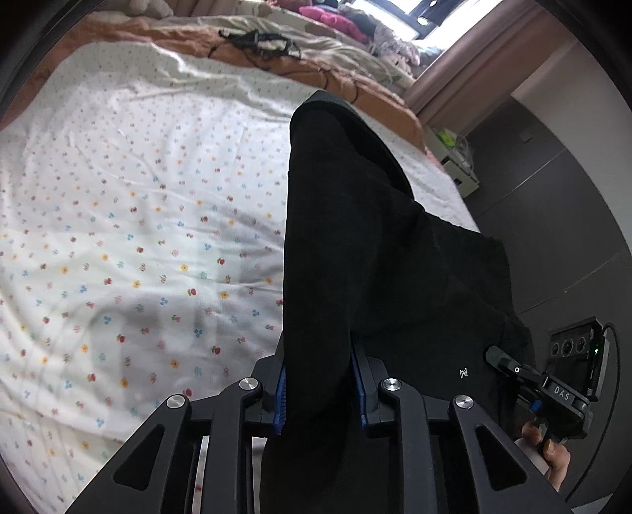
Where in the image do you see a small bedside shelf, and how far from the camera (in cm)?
(454, 158), 119.3 cm

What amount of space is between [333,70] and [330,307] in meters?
0.676

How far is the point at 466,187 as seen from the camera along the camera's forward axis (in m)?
1.313

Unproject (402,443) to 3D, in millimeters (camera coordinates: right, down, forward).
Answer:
(22, 43, 48)

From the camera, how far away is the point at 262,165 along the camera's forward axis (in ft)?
1.128

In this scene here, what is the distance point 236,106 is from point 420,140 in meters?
0.576

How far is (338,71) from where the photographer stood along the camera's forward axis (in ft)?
1.618

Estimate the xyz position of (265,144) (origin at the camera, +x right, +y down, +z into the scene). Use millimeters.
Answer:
(-88, -223, 370)

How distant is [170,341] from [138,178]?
0.216 meters

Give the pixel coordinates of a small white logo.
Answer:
(463, 373)

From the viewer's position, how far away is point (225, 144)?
12.90 inches

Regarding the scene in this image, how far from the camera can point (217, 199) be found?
0.917 ft

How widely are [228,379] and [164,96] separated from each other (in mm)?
476

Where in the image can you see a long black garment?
[375, 245]

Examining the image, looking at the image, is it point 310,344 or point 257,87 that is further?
point 257,87

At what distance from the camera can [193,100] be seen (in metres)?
0.318

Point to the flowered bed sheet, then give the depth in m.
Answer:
(138, 237), 0.210 m

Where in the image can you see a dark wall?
(573, 218)

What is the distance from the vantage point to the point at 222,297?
0.230 m

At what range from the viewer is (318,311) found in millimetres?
88

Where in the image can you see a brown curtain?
(474, 71)

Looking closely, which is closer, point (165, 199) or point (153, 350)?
point (153, 350)

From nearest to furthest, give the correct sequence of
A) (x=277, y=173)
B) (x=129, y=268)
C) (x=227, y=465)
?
1. (x=227, y=465)
2. (x=129, y=268)
3. (x=277, y=173)
